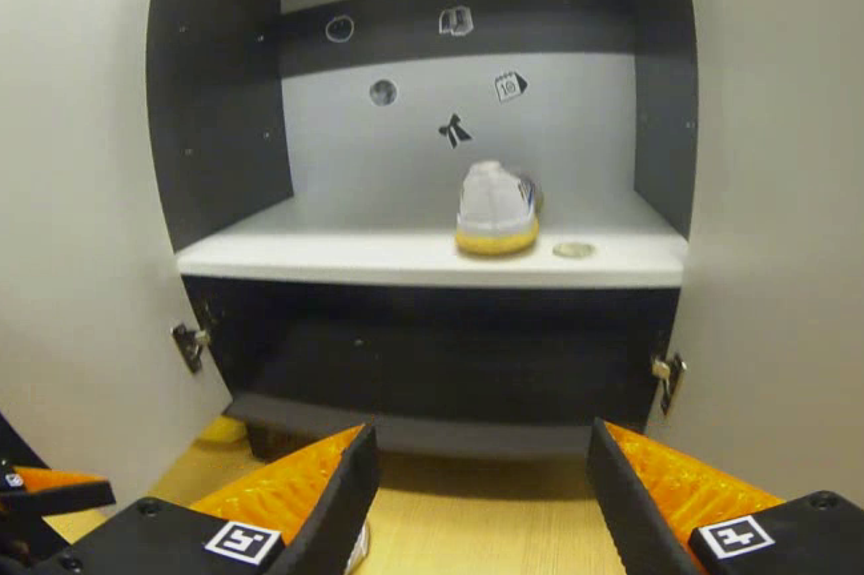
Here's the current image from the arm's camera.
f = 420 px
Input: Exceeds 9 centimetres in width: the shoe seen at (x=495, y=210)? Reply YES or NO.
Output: NO
